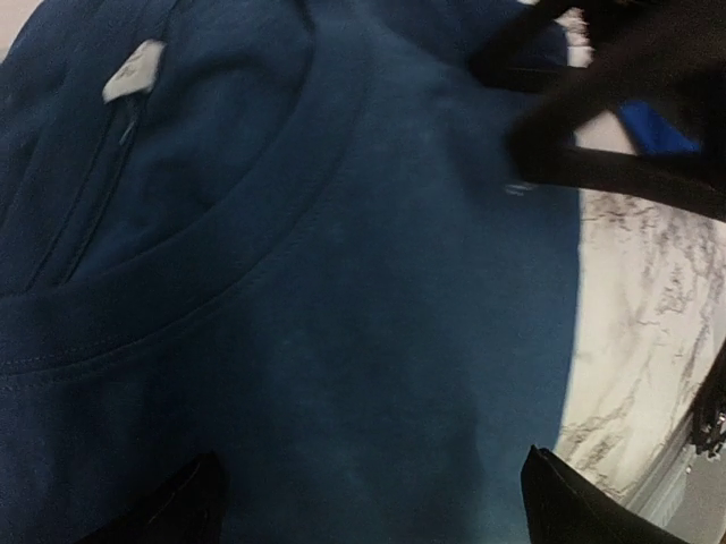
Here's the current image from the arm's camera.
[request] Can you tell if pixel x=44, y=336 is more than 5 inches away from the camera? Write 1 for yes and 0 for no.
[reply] 0
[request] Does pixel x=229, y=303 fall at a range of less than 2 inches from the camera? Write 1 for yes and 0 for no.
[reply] 0
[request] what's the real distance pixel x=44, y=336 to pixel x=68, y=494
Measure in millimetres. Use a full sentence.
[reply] The direct distance between pixel x=44, y=336 and pixel x=68, y=494 works out to 44 millimetres.
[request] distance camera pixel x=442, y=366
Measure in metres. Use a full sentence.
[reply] The distance between the lens and pixel x=442, y=366 is 0.125 metres.
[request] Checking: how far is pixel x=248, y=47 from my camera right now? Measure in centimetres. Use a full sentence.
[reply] Pixel x=248, y=47 is at a depth of 9.7 centimetres.
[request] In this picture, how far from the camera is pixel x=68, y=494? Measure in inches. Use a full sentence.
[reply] The camera is separated from pixel x=68, y=494 by 2.7 inches.
